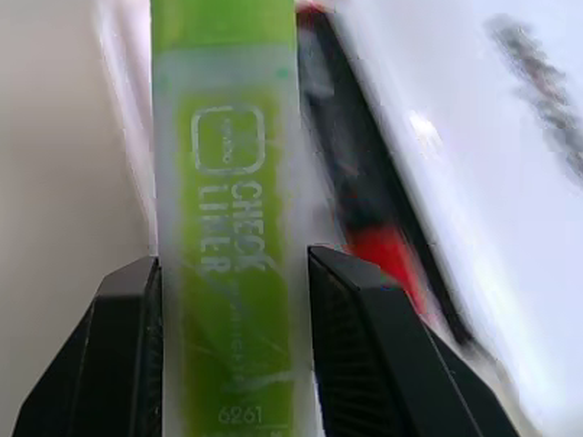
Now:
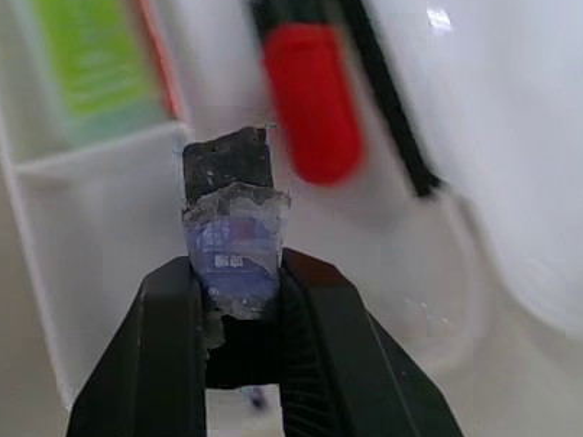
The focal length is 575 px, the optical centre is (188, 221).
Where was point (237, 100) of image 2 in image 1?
hidden
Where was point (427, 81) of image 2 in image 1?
[463, 266]
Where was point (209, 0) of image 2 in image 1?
[307, 199]
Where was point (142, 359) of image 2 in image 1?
on the gripper
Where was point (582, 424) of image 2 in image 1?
out of view
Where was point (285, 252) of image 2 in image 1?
on the gripper
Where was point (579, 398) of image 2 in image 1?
out of view
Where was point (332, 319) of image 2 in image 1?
on the gripper
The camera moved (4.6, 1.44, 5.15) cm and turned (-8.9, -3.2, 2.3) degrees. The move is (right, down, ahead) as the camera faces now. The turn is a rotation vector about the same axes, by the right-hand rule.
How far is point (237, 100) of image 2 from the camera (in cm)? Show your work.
In image 1: hidden, so can't triangulate
Depth ≈ 13.6 cm
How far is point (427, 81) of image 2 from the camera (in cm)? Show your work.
In image 1: (463, 266)
Lens distortion: small
Without the rotation = (463, 266) rotated by (8.9, 3.2, -2.3) degrees = (504, 164)
Disparity in y = 164 − 81 = 83 px
Pixels from centre = 164 − 221 = -57 px
Depth = (focal length × move down − pixels from centre × move ahead) ÷ disparity = (575 × 1.44 − (-57) × 5.15) ÷ 83 = (828 − (-293.55)) ÷ 83 = 1121.55 ÷ 83 = 13.5 cm
